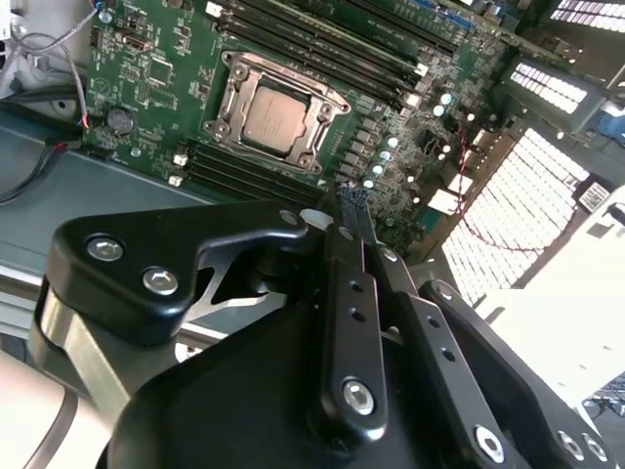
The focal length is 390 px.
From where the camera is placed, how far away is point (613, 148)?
0.609 feet

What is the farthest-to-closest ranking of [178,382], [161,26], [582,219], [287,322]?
[161,26] > [582,219] > [287,322] > [178,382]

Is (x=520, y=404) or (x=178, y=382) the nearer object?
(x=178, y=382)

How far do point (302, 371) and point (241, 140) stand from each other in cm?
26.4

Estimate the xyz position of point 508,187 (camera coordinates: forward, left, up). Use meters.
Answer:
(0.263, -0.135, 0.031)

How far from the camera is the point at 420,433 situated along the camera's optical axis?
0.071 metres

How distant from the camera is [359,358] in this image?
2.83 inches

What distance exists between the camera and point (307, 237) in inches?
4.61

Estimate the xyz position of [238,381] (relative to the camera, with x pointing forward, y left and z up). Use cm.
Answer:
(6.5, 1.2, -2.5)

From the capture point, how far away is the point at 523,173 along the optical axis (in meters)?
0.251

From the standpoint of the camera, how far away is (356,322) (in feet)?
0.268

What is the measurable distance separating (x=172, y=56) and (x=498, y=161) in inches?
9.91

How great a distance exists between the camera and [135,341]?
71 mm

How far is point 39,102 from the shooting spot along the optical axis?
1.041 ft

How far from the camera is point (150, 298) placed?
0.228ft

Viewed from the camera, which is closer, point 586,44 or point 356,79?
point 586,44

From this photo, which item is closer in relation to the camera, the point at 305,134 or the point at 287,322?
the point at 287,322

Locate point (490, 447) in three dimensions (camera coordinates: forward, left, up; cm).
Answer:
(6.4, -3.0, -3.6)

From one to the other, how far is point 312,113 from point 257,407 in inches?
10.32

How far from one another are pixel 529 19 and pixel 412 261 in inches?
7.86

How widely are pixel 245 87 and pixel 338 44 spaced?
7.4 centimetres

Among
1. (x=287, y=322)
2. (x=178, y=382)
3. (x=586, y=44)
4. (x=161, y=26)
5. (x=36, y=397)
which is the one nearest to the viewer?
(x=178, y=382)
